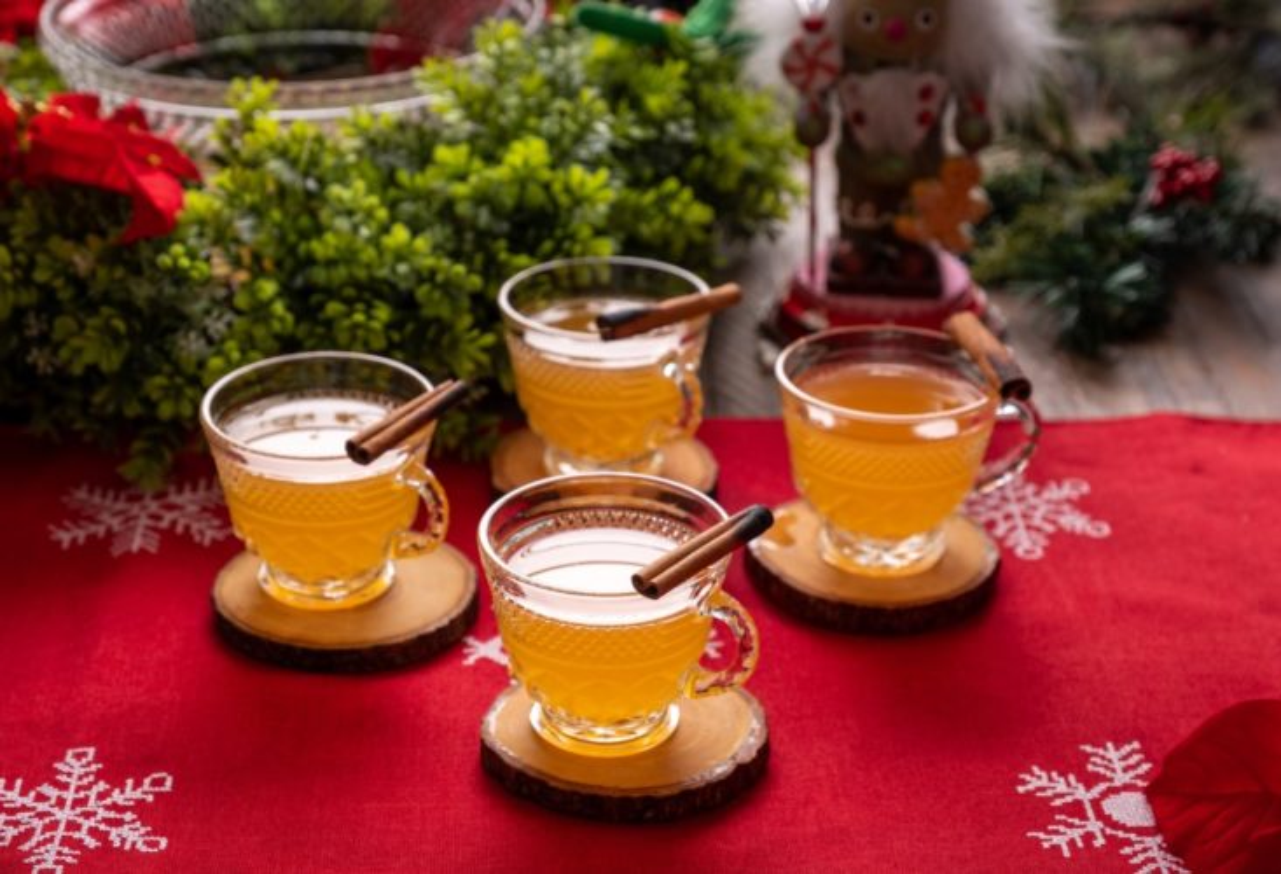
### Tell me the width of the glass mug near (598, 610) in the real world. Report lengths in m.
0.081 m

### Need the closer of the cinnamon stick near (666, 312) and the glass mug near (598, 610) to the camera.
The glass mug

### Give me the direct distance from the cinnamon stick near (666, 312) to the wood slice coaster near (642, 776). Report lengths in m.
0.215 m

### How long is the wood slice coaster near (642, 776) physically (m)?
0.097 m

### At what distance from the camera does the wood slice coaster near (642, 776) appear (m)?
0.866 m

